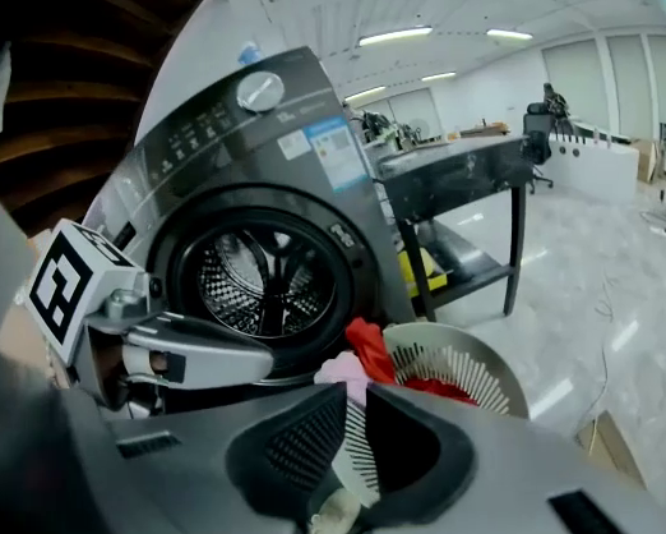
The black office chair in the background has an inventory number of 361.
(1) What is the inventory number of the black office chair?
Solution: The black office chair's inventory number is 361.
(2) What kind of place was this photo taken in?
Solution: It's a bright, white-walled indoor room with a shiny, pale floor, like a workshop or lab.
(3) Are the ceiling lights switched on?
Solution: Yes, the ceiling lights are on.
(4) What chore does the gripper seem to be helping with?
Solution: Doing the laundry.
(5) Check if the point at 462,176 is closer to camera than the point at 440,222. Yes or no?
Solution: Yes.
